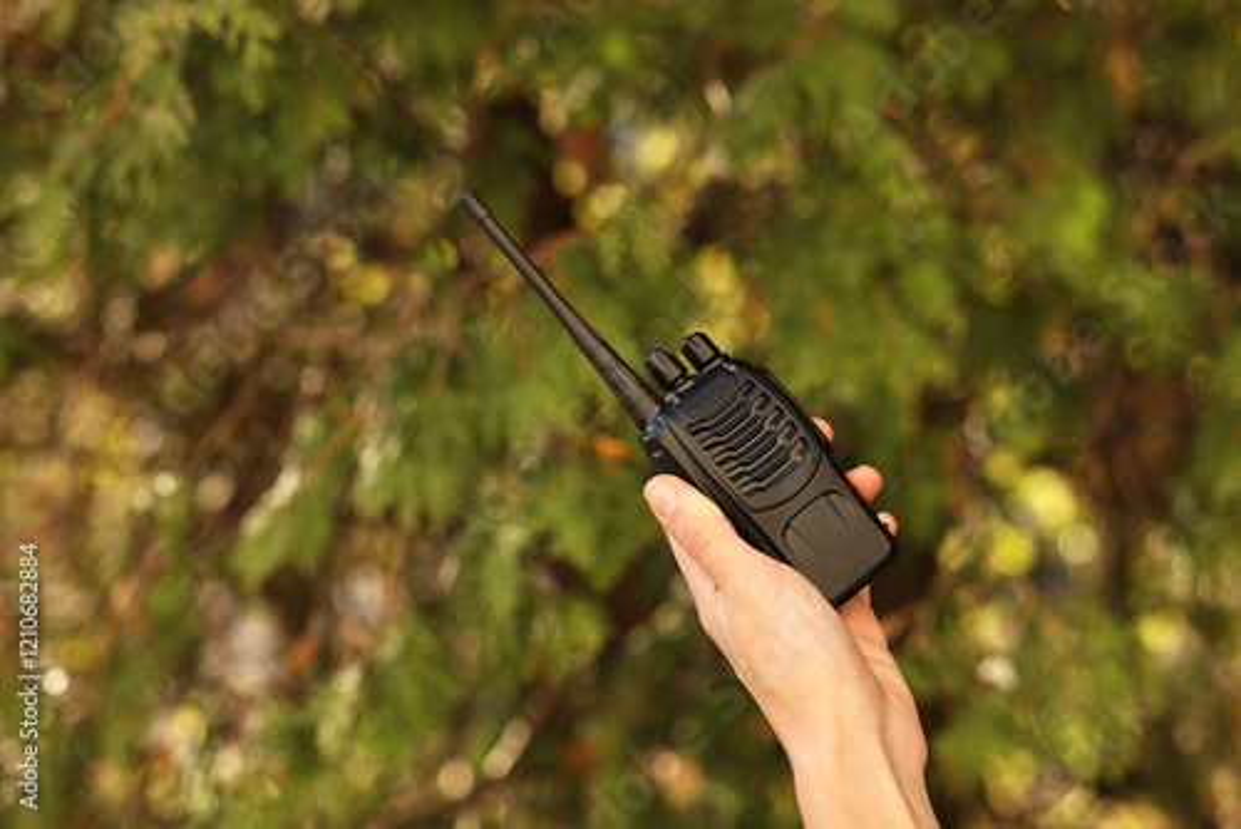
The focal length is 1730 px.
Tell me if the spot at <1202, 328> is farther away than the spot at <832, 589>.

yes

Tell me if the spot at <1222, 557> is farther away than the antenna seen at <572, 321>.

yes

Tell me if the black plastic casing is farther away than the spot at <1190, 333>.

no

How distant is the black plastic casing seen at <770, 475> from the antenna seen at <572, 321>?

Close to 0.104 m.

